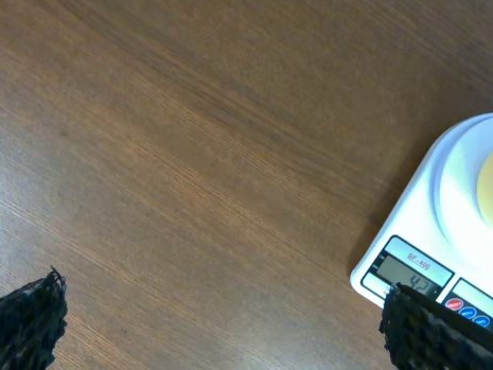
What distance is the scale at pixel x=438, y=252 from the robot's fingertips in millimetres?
285 mm away.

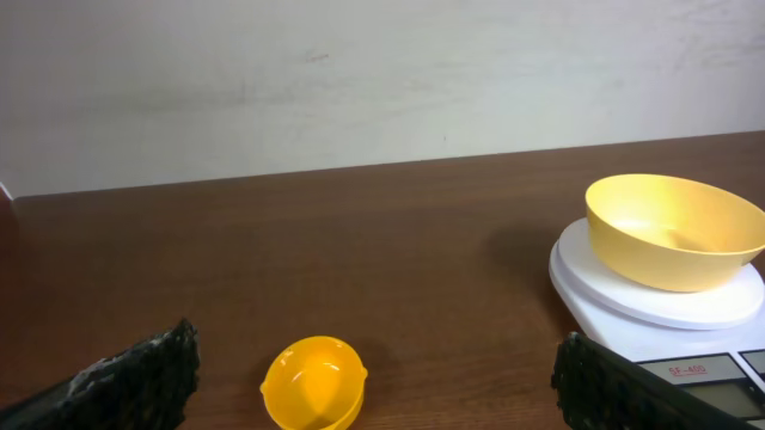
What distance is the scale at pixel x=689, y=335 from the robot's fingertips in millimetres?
280 mm away.

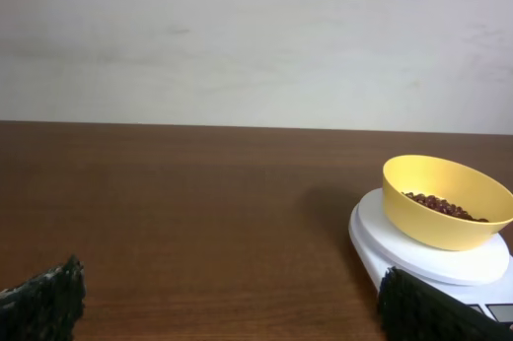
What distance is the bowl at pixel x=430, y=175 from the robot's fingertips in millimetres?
350 mm away.

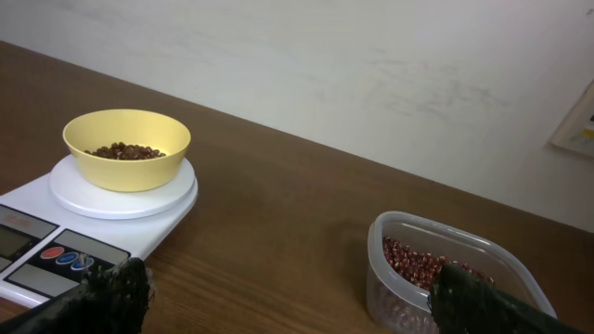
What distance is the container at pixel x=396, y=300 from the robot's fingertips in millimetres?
200 mm away.

